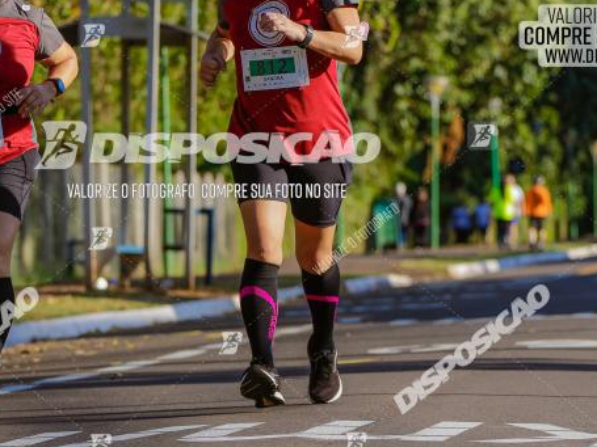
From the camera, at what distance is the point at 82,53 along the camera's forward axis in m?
19.5

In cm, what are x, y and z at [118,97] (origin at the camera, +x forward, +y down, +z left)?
(2847, -190, 271)

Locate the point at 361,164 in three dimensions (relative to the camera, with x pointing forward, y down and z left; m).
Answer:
(40.25, -1.25, -1.33)

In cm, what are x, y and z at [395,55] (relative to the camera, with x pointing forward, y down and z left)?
(4141, -366, -212)

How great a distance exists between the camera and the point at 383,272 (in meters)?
29.6

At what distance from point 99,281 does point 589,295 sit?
5377 mm

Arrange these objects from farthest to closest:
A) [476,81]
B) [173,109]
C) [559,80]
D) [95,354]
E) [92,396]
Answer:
1. [559,80]
2. [476,81]
3. [173,109]
4. [95,354]
5. [92,396]

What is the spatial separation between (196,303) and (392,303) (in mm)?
2665

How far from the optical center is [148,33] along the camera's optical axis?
62.6ft

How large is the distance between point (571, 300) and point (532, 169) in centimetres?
3514

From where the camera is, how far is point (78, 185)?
21.2 metres

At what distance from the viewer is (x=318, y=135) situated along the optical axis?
324 inches

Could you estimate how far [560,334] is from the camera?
13856mm

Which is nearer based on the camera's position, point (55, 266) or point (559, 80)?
point (55, 266)

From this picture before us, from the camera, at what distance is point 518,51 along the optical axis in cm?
4455

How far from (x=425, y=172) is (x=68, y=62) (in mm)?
41740

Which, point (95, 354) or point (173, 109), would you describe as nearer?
point (95, 354)

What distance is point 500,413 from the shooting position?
8278 millimetres

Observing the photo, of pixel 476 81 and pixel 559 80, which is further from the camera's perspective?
pixel 559 80

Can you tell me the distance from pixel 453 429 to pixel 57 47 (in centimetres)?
254

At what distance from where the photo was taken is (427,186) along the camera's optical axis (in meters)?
46.9

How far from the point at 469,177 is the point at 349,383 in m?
43.9

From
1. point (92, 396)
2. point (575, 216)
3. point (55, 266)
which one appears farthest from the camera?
point (575, 216)
